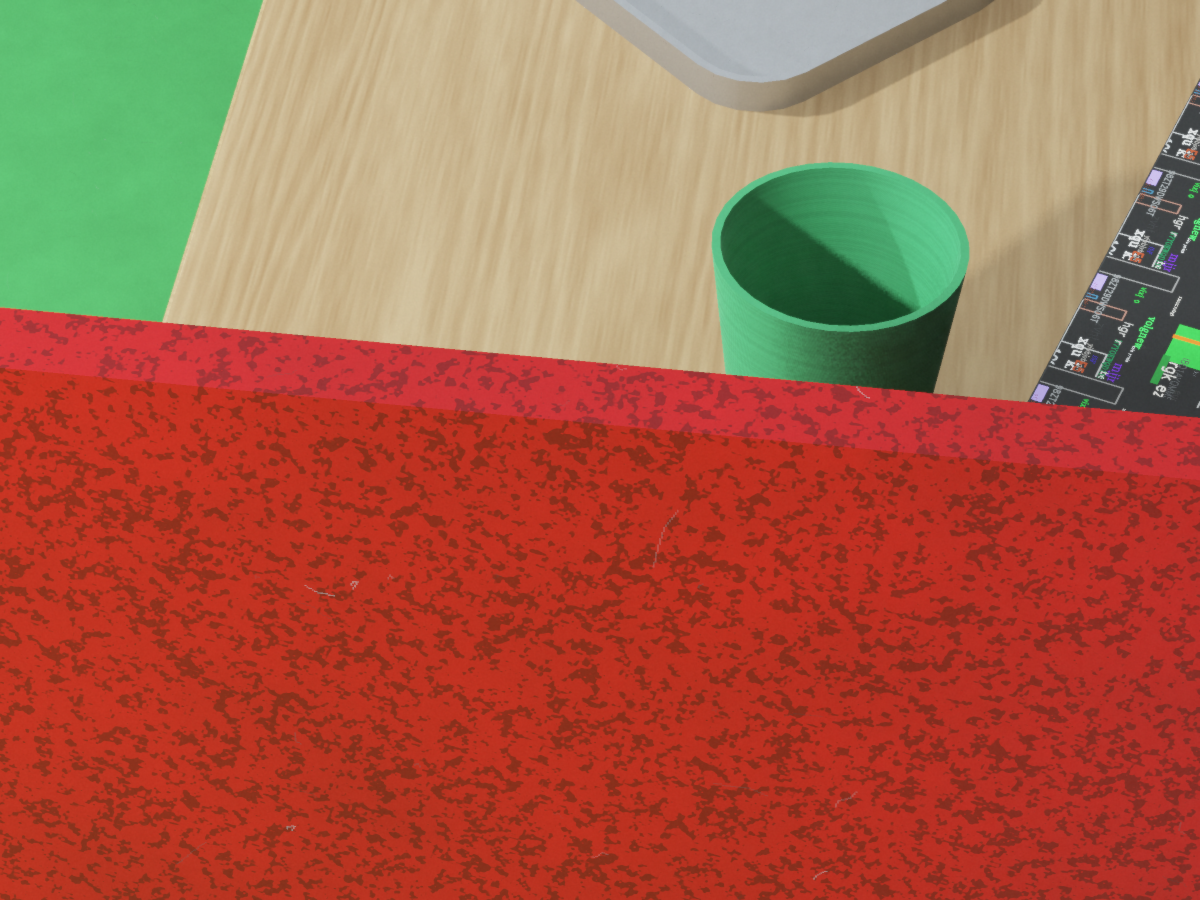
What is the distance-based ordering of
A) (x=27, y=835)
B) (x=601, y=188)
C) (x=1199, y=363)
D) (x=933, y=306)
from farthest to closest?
(x=601, y=188) > (x=933, y=306) > (x=1199, y=363) > (x=27, y=835)

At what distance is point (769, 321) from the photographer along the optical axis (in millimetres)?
1197

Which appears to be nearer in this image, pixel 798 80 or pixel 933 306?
pixel 933 306

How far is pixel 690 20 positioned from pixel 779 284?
248mm

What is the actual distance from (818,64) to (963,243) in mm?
246

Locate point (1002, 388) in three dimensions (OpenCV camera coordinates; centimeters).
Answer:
(15.0, -2.3, 133.5)

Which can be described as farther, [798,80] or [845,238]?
[798,80]

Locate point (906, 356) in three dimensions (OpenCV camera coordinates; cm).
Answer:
(10.3, -3.2, 120.7)

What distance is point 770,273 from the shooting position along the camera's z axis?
126.8cm

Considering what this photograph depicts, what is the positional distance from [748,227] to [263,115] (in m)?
0.28

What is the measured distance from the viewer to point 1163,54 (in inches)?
58.31

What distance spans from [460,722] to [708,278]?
1.721 ft

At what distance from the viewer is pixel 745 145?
1435 millimetres

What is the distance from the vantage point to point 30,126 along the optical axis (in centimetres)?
265.2

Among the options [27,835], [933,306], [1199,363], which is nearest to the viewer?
[27,835]

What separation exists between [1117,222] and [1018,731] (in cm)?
58.2

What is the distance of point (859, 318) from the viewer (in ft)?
4.22

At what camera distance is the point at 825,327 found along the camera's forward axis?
3.904 ft

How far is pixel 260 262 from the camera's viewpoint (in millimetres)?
1381

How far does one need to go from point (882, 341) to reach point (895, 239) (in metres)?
0.07

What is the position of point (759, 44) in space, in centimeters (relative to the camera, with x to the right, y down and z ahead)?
(6.6, -16.8, 147.8)

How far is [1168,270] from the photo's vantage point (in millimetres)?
1127

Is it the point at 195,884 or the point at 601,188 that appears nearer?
the point at 195,884
